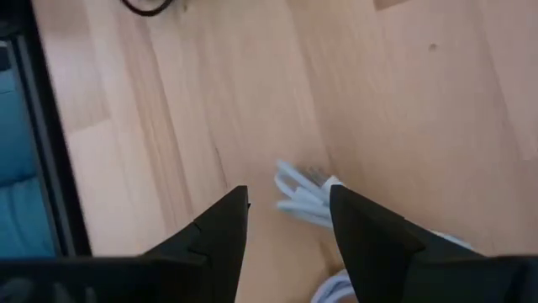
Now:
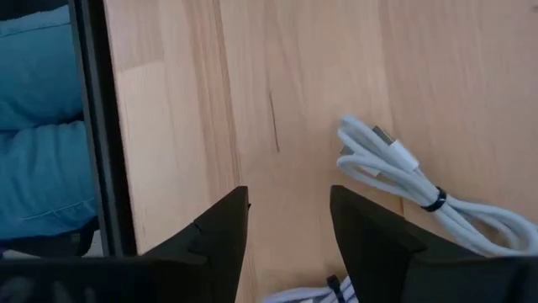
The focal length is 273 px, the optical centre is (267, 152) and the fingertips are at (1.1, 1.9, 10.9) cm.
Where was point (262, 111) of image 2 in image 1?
[209, 163]
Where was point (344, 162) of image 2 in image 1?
[284, 205]
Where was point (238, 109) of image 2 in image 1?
[187, 162]
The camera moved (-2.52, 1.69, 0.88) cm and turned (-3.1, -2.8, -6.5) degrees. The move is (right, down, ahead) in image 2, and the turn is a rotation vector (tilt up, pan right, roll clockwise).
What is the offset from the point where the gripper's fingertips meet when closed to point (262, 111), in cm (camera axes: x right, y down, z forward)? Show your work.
Same point in image 1: (209, 163)
Lens distortion: small
Without the rotation = (209, 163) rotated by (3.1, 2.8, 6.5) degrees = (223, 142)
Parallax in x = 223 - 262 = -39 px
Pixels from centre = 223 - 267 = -44 px
Depth = (focal length * move right - pixels from centre * move ahead) / parallax = (273 * (-2.52) - (-44) * 0.88) / (-39) = (-687.96 - (-38.72)) / (-39) = -649.24 / (-39) = 16.6 cm
Right of the camera = (x - centre x) * depth / focal length = (262 - 267) * 16.6 / 273 = -0.3 cm
Down from the camera = (y - centre y) * depth / focal length = (111 - 152) * 16.6 / 273 = -2.5 cm
Offset = (right, down, depth) - fingertips = (-0.3, -2.5, 16.6) - (1.1, 1.9, 10.9) = (-1.4, -4.4, 5.7) cm
If I closed now, would that point be between the fingertips? no
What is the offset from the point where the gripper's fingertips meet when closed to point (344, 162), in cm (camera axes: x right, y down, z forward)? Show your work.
Same point in image 1: (284, 205)
Lens distortion: small
Without the rotation = (284, 205) rotated by (3.1, 2.8, 6.5) degrees = (292, 192)
Parallax in x = 292 - 344 = -52 px
Pixels from centre = 292 - 267 = 25 px
Depth = (focal length * move right - pixels from centre * move ahead) / parallax = (273 * (-2.52) - 25 * 0.88) / (-52) = (-687.96 - 22) / (-52) = -709.96 / (-52) = 13.7 cm
Right of the camera = (x - centre x) * depth / focal length = (344 - 267) * 13.7 / 273 = 3.9 cm
Down from the camera = (y - centre y) * depth / focal length = (162 - 152) * 13.7 / 273 = 0.5 cm
Offset = (right, down, depth) - fingertips = (3.9, 0.5, 13.7) - (1.1, 1.9, 10.9) = (2.8, -1.4, 2.8) cm
If I closed now, would that point be between the fingertips? no
